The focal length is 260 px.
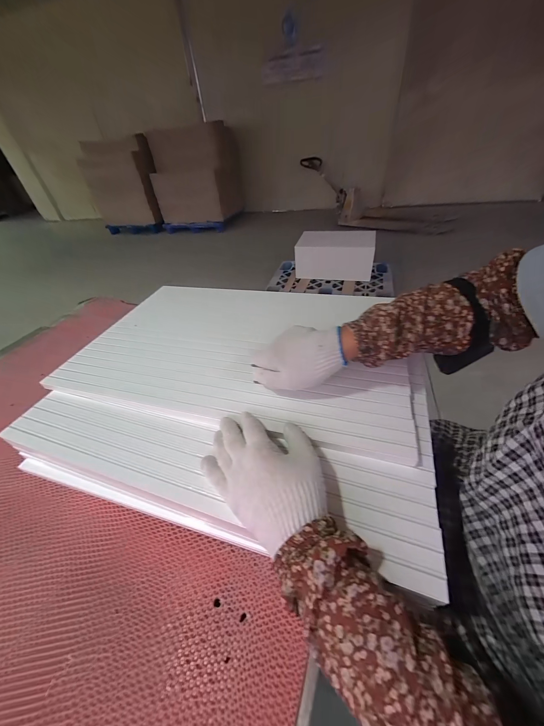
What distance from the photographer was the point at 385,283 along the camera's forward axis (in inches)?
71.11

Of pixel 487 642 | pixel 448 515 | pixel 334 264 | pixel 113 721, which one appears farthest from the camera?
pixel 334 264

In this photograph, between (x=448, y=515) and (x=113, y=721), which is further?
(x=448, y=515)

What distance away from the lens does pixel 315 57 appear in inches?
72.49

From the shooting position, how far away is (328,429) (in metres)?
0.339

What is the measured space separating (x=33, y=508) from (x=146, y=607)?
23.8 cm

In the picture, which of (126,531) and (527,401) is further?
(126,531)

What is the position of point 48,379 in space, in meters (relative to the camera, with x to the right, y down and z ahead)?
(-0.390, 0.028, 0.457)

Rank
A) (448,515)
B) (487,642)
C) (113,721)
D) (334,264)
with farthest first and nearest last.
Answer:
1. (334,264)
2. (448,515)
3. (487,642)
4. (113,721)

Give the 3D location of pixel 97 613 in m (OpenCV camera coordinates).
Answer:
(-0.195, 0.280, 0.293)

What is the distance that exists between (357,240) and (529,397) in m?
1.720

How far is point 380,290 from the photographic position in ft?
5.813

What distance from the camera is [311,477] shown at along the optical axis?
26.0cm

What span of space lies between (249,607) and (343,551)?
0.557ft

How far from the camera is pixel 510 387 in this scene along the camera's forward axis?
1.007m

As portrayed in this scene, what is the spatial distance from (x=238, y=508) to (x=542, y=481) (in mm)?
264

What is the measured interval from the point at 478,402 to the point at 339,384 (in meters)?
1.015

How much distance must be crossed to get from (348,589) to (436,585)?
9.2cm

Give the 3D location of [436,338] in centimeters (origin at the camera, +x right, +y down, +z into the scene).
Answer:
(20.9, -3.1, 33.2)

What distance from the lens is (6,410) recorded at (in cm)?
53.2

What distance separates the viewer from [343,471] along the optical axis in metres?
0.310

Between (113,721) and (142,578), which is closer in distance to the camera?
(113,721)

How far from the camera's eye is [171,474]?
328 millimetres
